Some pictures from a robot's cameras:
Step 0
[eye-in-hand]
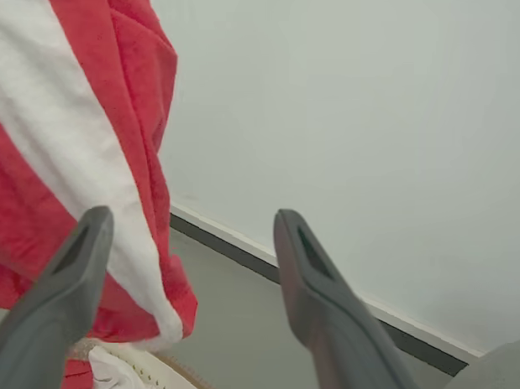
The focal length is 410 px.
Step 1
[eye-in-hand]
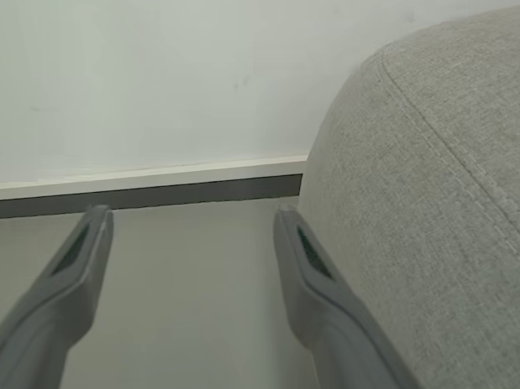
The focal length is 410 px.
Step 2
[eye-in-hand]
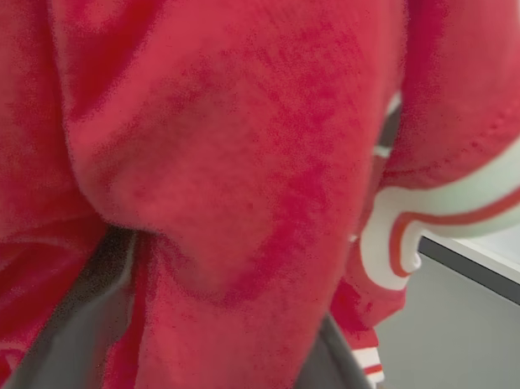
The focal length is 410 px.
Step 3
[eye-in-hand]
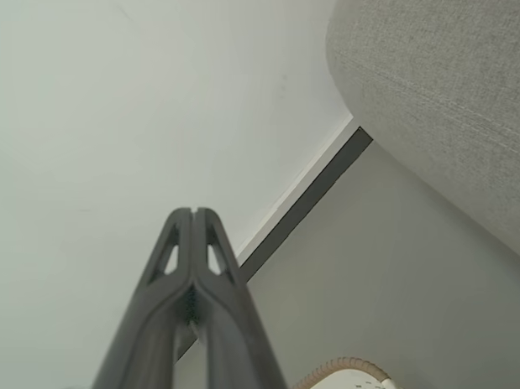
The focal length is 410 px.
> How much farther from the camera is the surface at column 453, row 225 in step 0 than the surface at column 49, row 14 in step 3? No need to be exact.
6 in
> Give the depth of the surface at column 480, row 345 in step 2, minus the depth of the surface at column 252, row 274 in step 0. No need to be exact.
-9 in
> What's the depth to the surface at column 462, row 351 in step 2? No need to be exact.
26 in
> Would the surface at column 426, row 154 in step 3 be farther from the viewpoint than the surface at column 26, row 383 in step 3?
No
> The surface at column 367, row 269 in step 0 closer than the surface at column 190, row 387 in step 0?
No
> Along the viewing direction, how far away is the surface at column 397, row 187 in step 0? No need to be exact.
27 in
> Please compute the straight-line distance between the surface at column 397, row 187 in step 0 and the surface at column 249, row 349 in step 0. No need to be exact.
14 in
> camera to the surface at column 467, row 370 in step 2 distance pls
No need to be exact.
25 in
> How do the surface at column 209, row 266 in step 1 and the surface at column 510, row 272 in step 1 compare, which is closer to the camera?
The surface at column 510, row 272 in step 1
